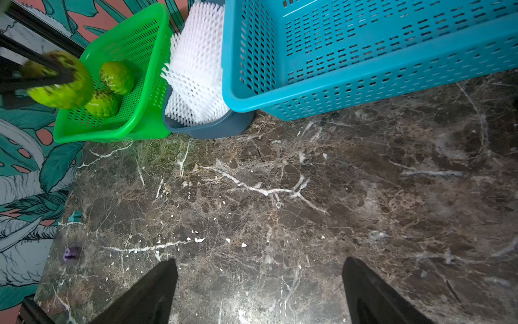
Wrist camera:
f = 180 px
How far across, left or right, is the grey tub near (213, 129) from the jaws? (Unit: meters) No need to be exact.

0.07 meters to the left

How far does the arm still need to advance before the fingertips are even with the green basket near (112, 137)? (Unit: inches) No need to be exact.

9 inches

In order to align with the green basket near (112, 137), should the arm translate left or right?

left

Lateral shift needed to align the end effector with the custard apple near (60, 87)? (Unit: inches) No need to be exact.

11 inches to the left

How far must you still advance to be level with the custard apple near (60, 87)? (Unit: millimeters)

222 millimeters

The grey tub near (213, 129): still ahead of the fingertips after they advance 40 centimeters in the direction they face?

nope

